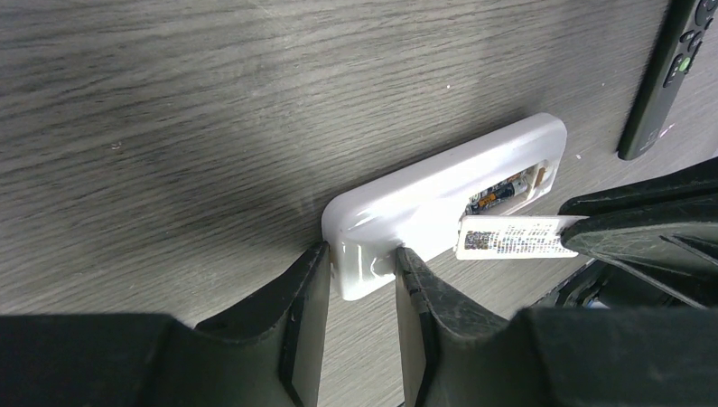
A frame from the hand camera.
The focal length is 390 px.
[INFO] the table near column 210, row 93 range from camera: 100 mm
[INFO] point column 295, row 194 camera range: 133 mm
[INFO] real distance the table near column 210, row 93 to point column 697, row 155: 606 mm
[INFO] depth to point column 697, row 155: 482 mm
